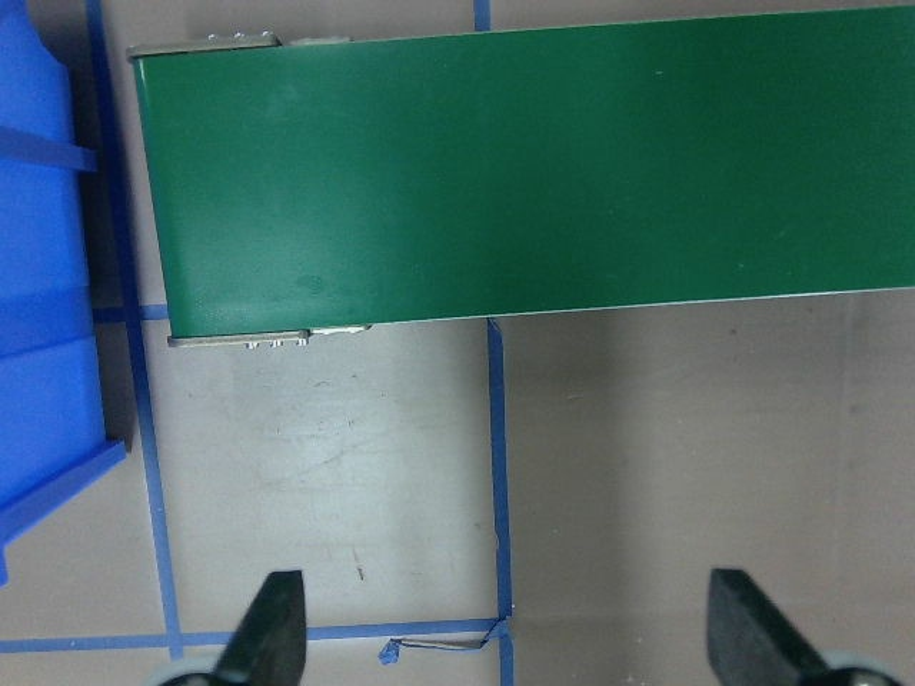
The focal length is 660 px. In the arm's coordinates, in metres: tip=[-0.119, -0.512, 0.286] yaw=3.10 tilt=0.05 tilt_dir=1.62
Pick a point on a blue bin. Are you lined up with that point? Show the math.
Blue bin: at (55, 450)
Spot straight below the gripper: (477, 363)
Error right in the image ≈ -0.247 m
Error up in the image ≈ -0.036 m
Image right, in the arm's axes = (cos(yaw), sin(yaw)) = (cos(3.10), sin(3.10)) = (-0.999, 0.042)
Image up, in the arm's axes = (-sin(yaw), cos(yaw)) = (-0.042, -0.999)
Move = error right × image right + error up × image up = -0.247 × (-0.999, 0.042) + (-0.036) × (-0.042, -0.999) = (0.248, 0.026) m
Target = tip + move = (-0.119, -0.512) + (0.248, 0.026) = (0.129, -0.486) m
Length of the move = √(0.248² + 0.026²) = 0.249 m
Lined up (within 0.02 m)? 0.249 ≥ 0.02, so no
